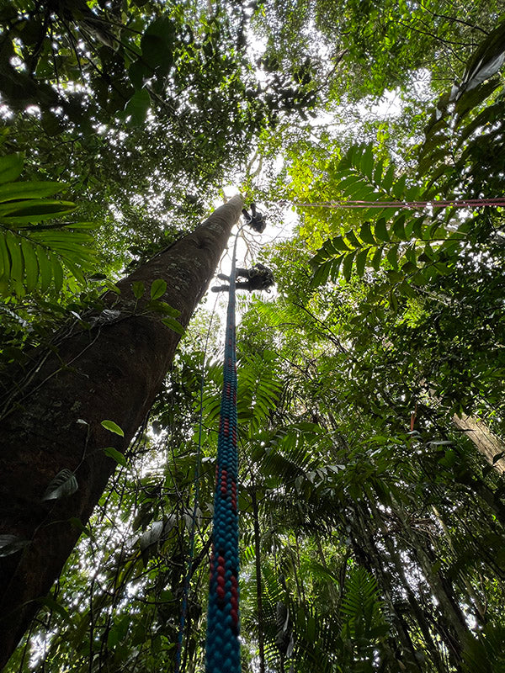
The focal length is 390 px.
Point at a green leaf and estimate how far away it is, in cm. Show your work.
Location: (159, 44)
Edges: (157, 68), (162, 16)
Span in pixels = √((162 - 157)² + (68 - 16)²) = 52 px
Physical span ≈ 20.0 cm
Distance from the camera = focal length · physical span / span in pixels = 390 · 20.0 / 52 = 150.0 cm
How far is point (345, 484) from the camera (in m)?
2.158
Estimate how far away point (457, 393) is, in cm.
198.4
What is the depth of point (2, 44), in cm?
152.5
